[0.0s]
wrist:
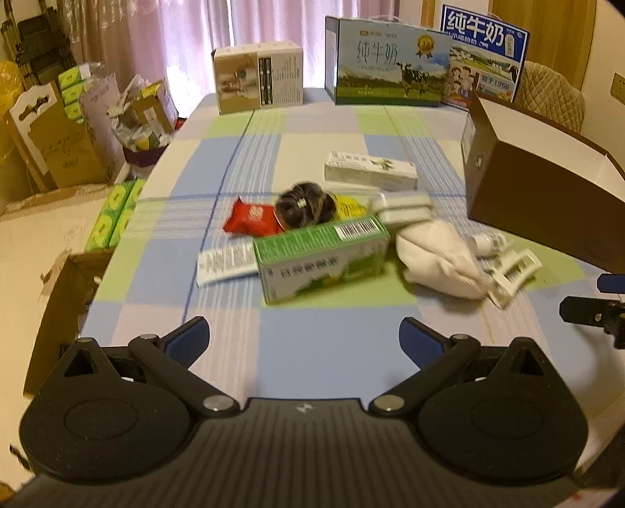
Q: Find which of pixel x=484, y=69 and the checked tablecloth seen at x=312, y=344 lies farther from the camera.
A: It would be pixel x=484, y=69.
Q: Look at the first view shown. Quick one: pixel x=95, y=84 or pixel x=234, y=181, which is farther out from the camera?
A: Looks like pixel x=95, y=84.
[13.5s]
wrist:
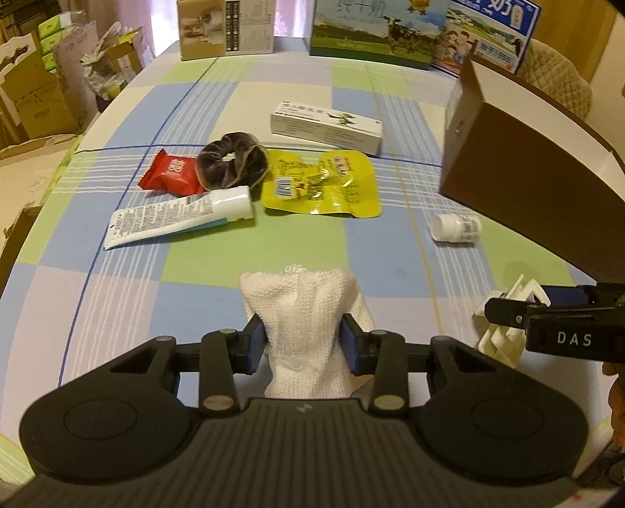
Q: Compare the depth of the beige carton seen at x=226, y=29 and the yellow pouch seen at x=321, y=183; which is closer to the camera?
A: The yellow pouch is closest.
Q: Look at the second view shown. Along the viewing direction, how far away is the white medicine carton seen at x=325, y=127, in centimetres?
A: 30.3 cm.
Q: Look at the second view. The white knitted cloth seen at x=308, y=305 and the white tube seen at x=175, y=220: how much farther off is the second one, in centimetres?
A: By about 8.9 cm.
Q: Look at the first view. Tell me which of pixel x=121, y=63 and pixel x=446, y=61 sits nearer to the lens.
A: That would be pixel x=446, y=61.
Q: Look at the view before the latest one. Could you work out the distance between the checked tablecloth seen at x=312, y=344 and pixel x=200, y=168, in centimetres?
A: Straight line: 32.5 cm.
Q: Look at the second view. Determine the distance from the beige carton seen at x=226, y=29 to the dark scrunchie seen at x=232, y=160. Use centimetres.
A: 37.8 cm or so.
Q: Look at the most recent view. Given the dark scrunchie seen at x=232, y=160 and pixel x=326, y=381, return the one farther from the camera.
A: The dark scrunchie seen at x=232, y=160 is more distant.
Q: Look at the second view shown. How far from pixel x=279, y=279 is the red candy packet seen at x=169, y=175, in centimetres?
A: approx 17.4 cm
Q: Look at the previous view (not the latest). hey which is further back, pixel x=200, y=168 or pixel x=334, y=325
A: My answer is pixel x=200, y=168.
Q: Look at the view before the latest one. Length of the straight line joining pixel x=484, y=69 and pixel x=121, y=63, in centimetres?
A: It's about 169.7 cm.
